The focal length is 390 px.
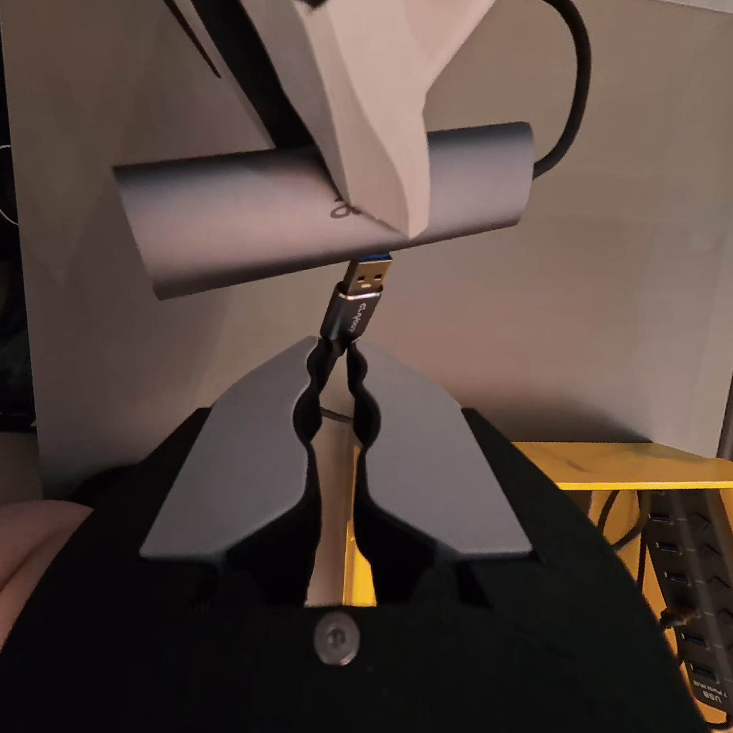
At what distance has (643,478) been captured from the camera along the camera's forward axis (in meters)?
0.262

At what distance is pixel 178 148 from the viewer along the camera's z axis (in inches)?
10.14

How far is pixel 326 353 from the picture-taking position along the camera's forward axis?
13.7 cm

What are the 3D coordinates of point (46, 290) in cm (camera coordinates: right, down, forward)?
(-22.2, -5.2, 25.5)

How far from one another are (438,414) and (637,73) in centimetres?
37.0

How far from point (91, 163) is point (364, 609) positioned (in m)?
0.316

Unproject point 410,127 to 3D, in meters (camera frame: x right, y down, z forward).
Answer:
(0.008, -0.047, 0.077)

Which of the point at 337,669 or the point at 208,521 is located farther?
the point at 208,521

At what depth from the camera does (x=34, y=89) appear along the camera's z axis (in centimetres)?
23.5

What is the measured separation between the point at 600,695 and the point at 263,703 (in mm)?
39

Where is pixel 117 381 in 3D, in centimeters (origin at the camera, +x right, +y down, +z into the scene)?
(-18.3, 1.1, 27.5)

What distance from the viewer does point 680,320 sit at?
35.9cm

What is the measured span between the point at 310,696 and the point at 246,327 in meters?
0.265

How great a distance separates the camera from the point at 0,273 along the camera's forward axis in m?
0.329

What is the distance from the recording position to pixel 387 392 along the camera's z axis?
10.2 cm

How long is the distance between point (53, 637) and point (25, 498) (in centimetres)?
44.4

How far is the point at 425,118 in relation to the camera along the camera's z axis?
0.287 metres

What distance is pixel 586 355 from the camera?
0.347 meters

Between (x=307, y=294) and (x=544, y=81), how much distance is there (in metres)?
0.236
